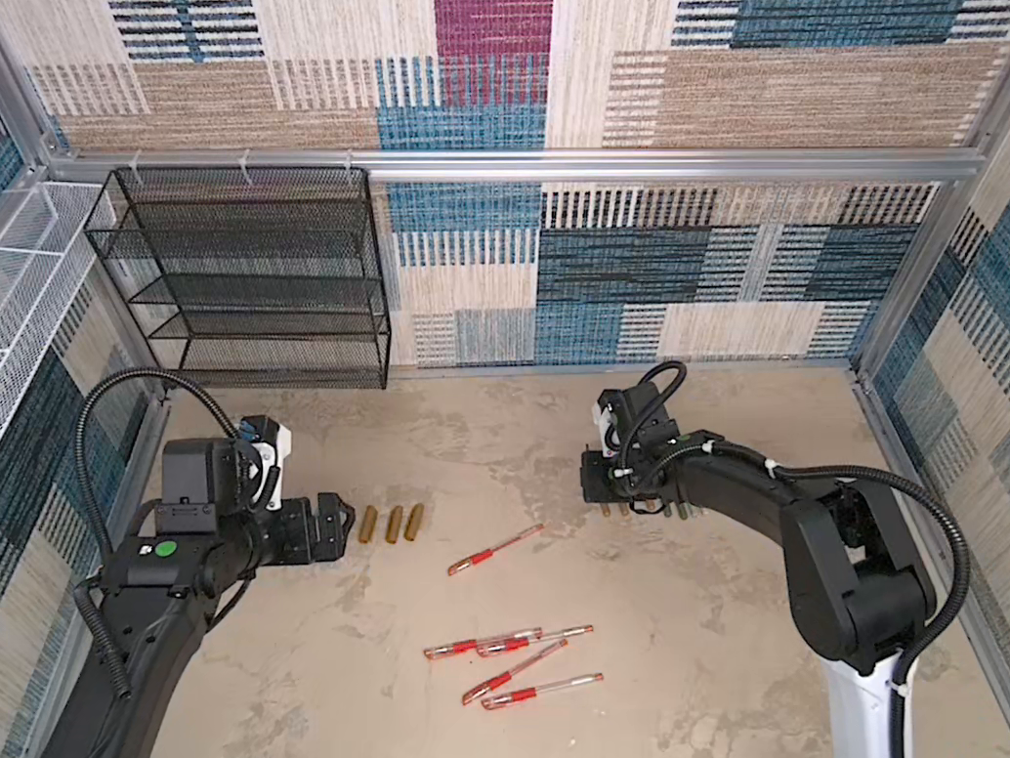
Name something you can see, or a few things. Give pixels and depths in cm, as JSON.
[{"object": "red gel pen", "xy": [479, 649], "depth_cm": 92.1}, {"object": "red gel pen", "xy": [515, 641], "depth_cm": 93.5}, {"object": "red gel pen bottom", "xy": [511, 695], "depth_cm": 88.8}, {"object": "red gel pen diagonal", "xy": [499, 680], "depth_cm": 90.2}, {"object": "black wire mesh shelf", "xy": [278, 273], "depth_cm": 111.4}]
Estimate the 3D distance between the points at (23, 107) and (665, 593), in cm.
98.9
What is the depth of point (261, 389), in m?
1.231
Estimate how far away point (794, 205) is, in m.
1.042
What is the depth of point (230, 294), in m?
1.140
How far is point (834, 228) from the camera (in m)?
1.072
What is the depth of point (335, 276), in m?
1.122
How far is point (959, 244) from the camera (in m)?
1.023
